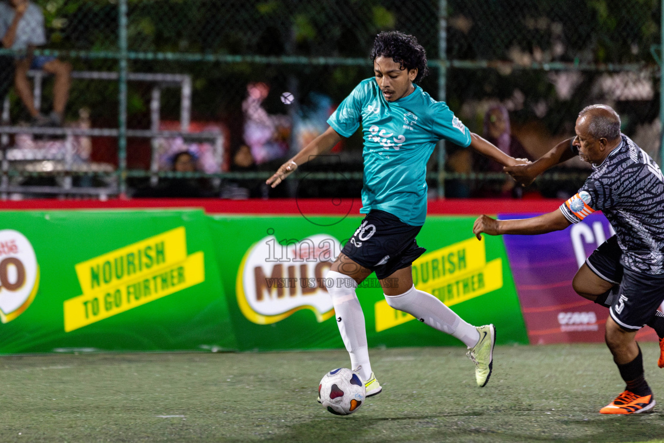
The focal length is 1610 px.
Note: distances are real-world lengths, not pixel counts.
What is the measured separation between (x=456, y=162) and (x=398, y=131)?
672cm

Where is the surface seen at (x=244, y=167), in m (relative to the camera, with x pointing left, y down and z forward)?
(0.84, -0.52, 15.50)

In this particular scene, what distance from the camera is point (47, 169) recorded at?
50.1 ft

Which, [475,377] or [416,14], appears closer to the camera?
[475,377]

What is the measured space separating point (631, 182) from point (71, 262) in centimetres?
607

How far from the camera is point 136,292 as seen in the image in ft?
44.4

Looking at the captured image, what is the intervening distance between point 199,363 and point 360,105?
12.2 ft

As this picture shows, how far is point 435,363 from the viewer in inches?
503

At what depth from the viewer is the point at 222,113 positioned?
16219 mm

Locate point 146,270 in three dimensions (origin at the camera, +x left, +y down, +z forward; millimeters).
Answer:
(1567, 411, 13602)

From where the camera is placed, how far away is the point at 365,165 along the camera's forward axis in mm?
9680

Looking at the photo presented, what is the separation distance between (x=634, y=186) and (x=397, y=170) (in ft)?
4.79

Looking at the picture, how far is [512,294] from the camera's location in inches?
570

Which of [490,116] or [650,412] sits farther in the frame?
[490,116]

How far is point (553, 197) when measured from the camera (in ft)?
53.5

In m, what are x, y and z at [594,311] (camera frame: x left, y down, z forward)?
(-2.37, 0.81, 14.55)

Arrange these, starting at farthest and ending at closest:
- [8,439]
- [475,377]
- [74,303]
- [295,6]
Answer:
[295,6] > [74,303] > [475,377] > [8,439]

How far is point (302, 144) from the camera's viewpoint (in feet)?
52.4

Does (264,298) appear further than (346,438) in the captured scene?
Yes

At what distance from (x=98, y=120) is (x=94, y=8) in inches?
50.7

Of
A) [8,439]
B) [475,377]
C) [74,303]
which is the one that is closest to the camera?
[8,439]

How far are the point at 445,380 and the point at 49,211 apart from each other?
396 cm

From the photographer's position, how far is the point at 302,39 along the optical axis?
1605 cm
